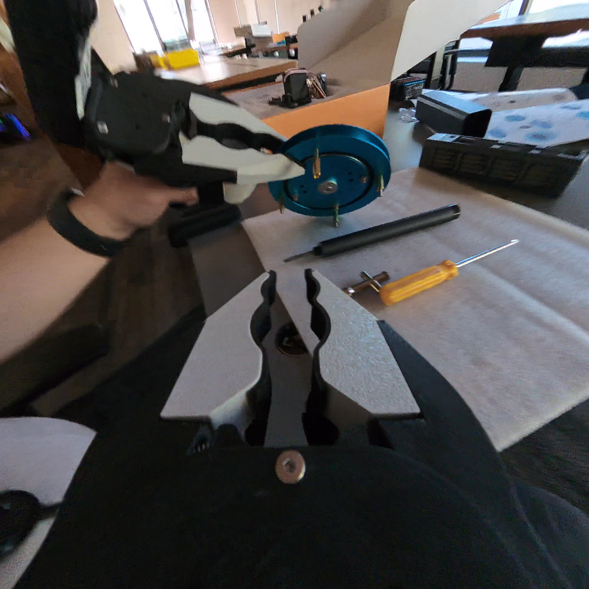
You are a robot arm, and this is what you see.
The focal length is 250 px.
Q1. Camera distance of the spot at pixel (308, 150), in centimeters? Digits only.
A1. 21

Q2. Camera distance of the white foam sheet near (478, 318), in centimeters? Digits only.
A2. 18

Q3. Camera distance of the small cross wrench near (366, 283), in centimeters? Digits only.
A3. 21

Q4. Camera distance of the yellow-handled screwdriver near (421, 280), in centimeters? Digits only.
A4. 20

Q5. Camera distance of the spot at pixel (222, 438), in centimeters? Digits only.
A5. 6

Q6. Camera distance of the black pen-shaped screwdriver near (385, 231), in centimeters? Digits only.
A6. 25

